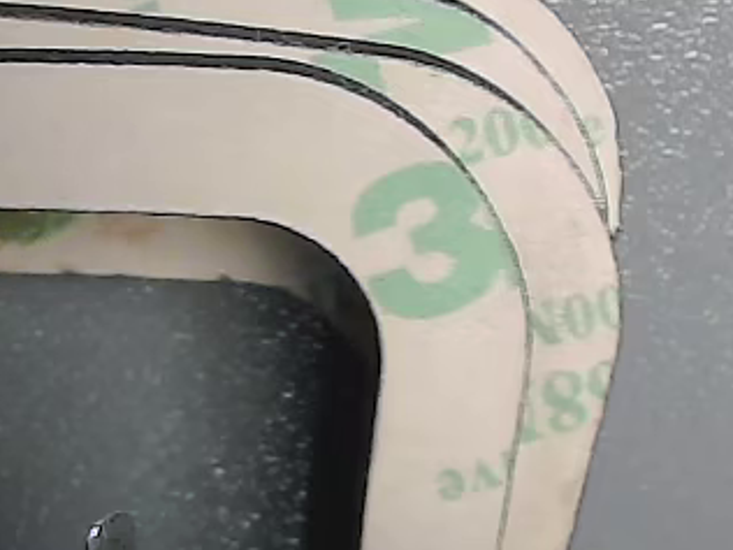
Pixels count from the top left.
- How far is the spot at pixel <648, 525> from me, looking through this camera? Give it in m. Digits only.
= 0.163
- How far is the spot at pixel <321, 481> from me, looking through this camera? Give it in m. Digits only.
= 0.157
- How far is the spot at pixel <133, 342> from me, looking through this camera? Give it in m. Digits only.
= 0.151
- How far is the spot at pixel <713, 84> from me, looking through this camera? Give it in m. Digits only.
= 0.147
